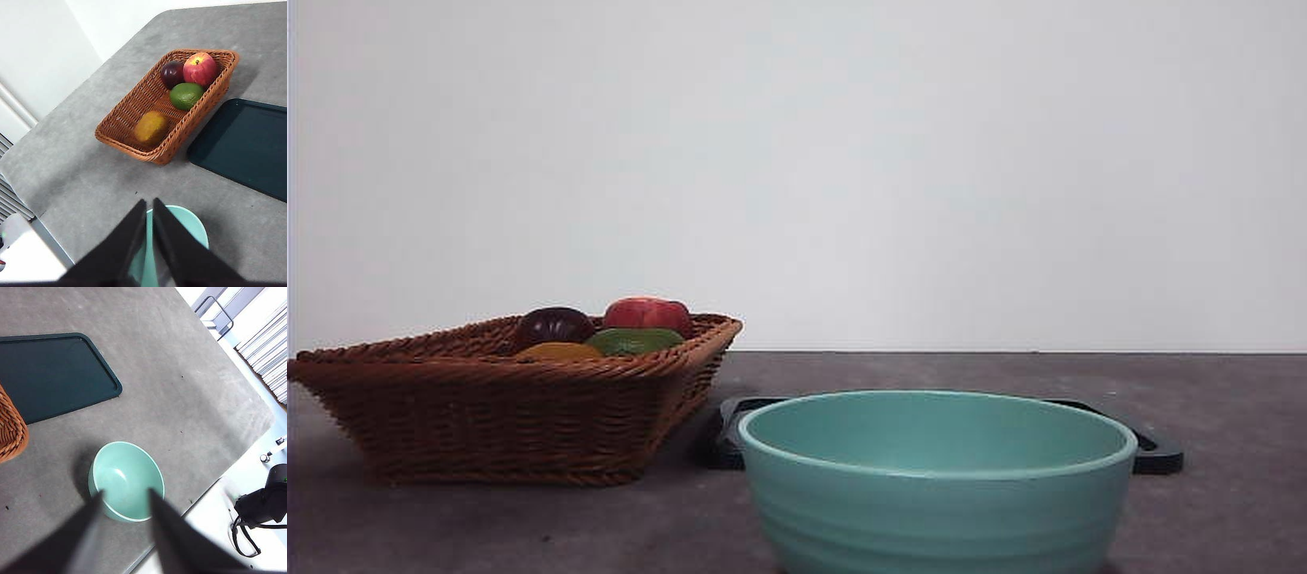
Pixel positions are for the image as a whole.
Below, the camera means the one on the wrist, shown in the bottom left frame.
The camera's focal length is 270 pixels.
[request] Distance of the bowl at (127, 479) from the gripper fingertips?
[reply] Roughly 12.6 inches.
